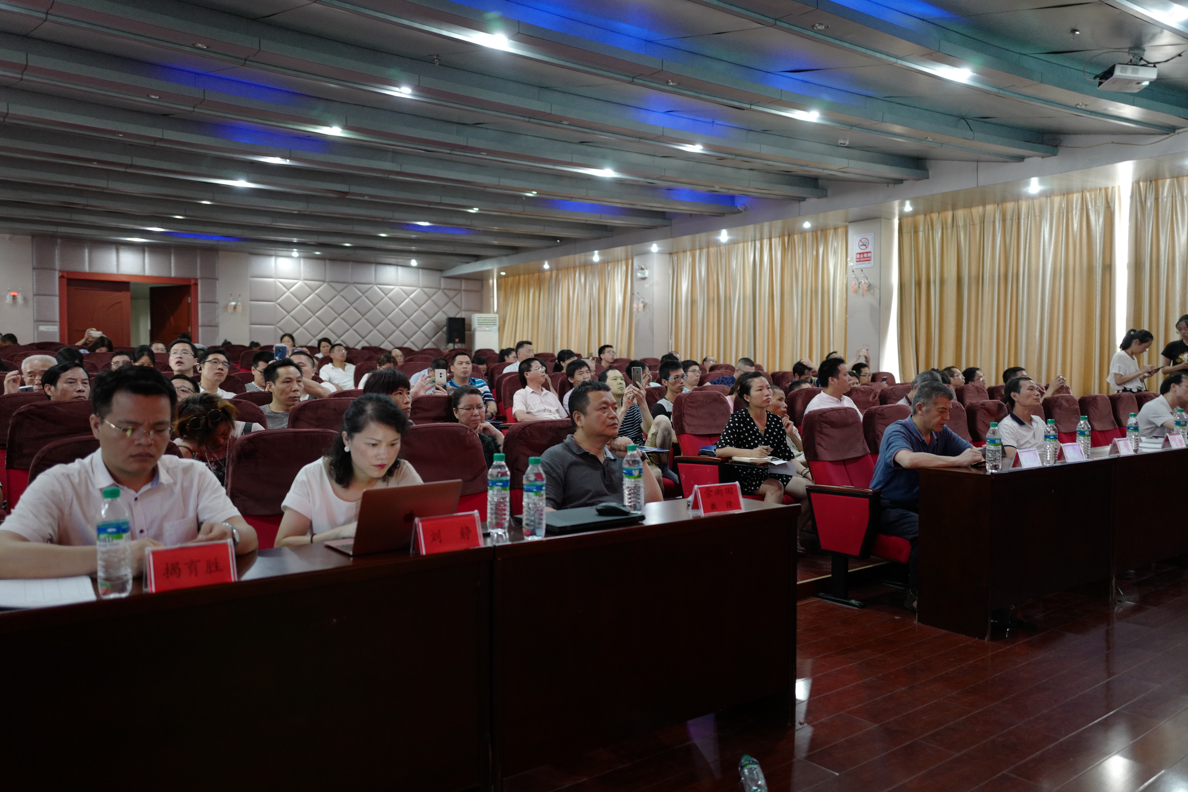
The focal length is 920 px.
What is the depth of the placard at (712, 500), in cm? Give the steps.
Endpoints: (689, 500), (741, 494)
Actual size ≈ 17.3 cm
Apparent size = √((741 − 689)² + (500 − 494)²) = 52 px
Depth = focal length × actual size ÷ apparent size = 920 × 17.3 ÷ 52 = 306.1 cm
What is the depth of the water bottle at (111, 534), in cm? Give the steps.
Endpoints: (112, 484), (116, 597)
Actual size ≈ 23.4 cm
Apparent size = √((116 − 112)² + (597 − 484)²) = 113 px
Depth = focal length × actual size ÷ apparent size = 920 × 23.4 ÷ 113 = 190.5 cm
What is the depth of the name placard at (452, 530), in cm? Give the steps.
Endpoints: (413, 537), (481, 529)
Actual size ≈ 17.9 cm
Apparent size = √((481 − 413)² + (537 − 529)²) = 68 px
Depth = focal length × actual size ÷ apparent size = 920 × 17.9 ÷ 68 = 242.2 cm
